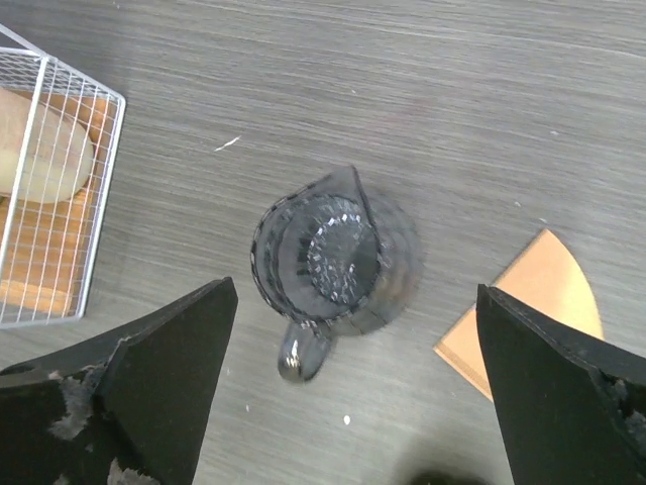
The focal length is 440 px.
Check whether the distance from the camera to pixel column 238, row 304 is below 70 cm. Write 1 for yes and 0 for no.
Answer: 1
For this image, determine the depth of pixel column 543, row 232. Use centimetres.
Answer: 29.8 cm
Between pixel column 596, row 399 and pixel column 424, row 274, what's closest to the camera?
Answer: pixel column 596, row 399
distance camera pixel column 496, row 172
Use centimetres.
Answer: 31.2 cm
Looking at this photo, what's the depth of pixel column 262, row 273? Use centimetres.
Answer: 24.3 cm
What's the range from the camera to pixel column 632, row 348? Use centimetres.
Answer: 27.8 cm
